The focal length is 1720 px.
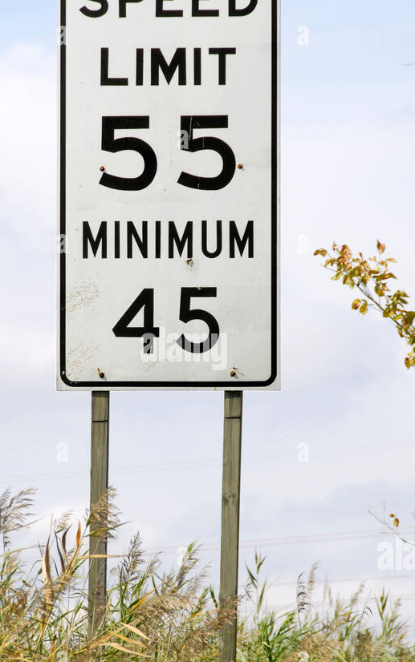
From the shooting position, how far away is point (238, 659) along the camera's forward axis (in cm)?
998

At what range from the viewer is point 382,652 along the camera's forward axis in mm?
9648

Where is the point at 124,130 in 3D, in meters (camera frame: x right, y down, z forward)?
(-0.46, -1.11, 9.49)

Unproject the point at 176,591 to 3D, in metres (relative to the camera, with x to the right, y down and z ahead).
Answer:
(-0.12, 1.03, 6.78)

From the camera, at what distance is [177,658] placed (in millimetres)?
6824

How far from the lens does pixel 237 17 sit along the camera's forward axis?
9.49 metres

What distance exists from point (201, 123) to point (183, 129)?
4.0 inches

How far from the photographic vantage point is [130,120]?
9483mm

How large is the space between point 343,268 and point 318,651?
6.88ft

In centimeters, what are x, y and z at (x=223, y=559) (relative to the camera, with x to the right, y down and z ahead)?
(9, 122, 913)

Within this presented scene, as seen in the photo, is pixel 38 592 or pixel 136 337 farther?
pixel 136 337

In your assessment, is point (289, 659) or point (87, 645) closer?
point (87, 645)

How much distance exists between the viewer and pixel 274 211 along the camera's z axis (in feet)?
30.5

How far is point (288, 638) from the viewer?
1029cm

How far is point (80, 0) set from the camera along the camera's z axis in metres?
9.67

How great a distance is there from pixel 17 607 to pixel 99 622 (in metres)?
1.67

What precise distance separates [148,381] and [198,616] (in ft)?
8.08

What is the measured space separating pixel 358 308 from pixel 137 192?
4.70 ft

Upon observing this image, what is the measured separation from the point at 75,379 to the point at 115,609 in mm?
1942

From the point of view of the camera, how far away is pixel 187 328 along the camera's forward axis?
9.29 m

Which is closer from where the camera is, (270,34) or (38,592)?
(38,592)
